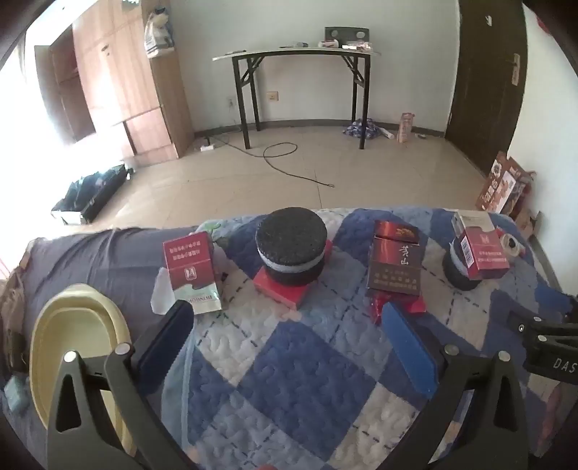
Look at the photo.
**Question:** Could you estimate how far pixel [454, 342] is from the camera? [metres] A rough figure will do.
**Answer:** 0.2 m

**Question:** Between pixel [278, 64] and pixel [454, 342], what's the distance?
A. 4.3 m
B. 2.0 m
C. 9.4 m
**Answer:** B

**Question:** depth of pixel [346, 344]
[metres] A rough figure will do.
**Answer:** 0.2 m

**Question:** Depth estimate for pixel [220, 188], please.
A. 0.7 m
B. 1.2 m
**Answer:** B

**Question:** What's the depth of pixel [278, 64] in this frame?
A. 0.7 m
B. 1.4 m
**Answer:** B

